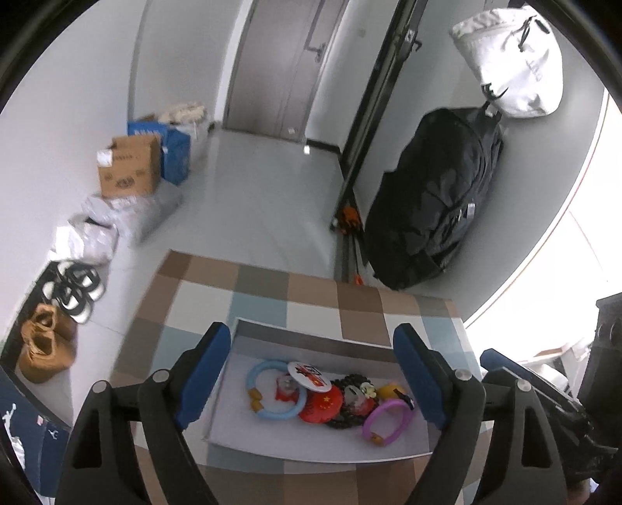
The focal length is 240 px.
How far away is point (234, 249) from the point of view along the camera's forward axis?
931mm

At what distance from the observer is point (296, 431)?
17.2cm

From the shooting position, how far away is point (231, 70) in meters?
1.62

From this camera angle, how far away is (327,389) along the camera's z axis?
0.599 ft

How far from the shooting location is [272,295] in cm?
28.0

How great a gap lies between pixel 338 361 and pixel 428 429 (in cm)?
11.1

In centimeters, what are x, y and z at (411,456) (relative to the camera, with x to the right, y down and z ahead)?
(7.4, 14.1, 12.3)

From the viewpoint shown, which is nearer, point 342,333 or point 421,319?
point 342,333

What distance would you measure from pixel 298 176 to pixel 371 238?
3.779 ft

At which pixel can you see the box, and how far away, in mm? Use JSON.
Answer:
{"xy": [311, 340], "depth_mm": 187}

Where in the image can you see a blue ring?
(259, 371)

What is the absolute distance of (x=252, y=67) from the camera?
64.81 inches

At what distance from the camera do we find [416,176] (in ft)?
1.45

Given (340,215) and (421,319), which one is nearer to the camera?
(421,319)

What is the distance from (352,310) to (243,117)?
2.41m

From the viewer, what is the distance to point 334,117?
2.02m

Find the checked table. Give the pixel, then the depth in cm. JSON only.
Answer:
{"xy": [264, 284], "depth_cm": 28.9}

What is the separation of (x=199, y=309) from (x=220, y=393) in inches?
3.73

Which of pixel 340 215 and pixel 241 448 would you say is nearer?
pixel 241 448

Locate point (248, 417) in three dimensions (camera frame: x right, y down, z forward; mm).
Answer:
(-53, 130, 171)
